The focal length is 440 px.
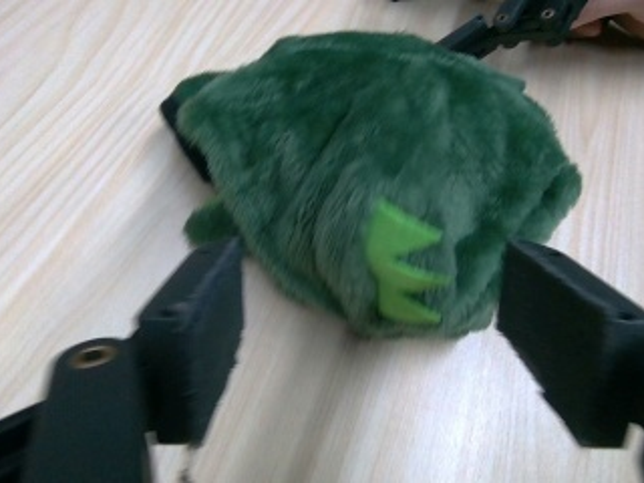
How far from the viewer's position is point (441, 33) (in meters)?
0.285

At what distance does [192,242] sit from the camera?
7.66 inches

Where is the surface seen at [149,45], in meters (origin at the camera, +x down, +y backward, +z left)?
(-0.113, -0.253, 0.099)

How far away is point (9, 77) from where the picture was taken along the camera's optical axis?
23.1cm

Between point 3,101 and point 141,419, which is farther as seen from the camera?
point 3,101

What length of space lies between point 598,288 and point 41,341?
18.5 cm

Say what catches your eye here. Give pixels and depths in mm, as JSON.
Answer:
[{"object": "pale wood-grain bench", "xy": [29, 151], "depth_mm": 210}]

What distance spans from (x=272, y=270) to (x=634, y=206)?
19.9cm

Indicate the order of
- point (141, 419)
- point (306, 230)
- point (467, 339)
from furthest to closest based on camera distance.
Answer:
point (467, 339)
point (306, 230)
point (141, 419)

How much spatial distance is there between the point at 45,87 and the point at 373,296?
0.671 feet

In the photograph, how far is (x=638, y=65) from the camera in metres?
0.290

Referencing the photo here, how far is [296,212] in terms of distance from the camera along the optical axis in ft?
0.526

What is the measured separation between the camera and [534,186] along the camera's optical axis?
0.159 metres

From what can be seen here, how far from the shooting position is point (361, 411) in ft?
0.551

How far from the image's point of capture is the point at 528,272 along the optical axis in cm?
9.0

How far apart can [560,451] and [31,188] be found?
0.827 ft

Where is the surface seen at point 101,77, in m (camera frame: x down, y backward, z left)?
(-0.088, -0.237, 0.119)

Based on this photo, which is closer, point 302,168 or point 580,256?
point 302,168
